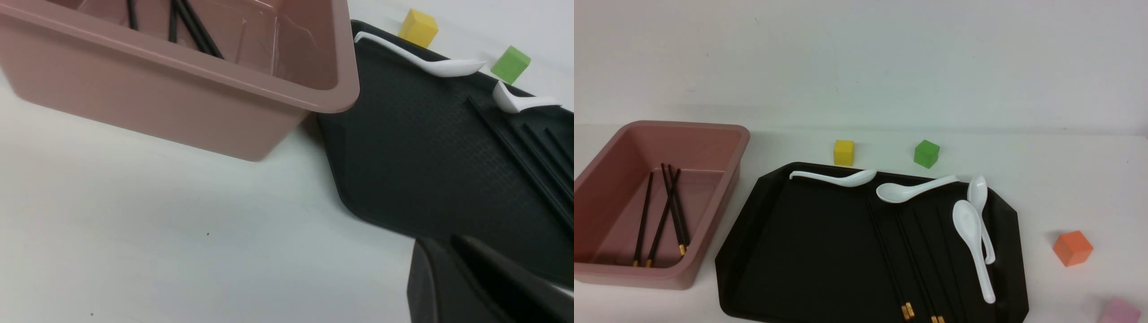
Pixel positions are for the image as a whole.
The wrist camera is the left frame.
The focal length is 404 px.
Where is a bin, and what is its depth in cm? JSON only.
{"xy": [157, 108], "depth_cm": 24.1}
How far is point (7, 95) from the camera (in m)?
0.252
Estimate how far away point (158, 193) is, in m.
0.246
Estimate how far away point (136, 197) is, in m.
0.239
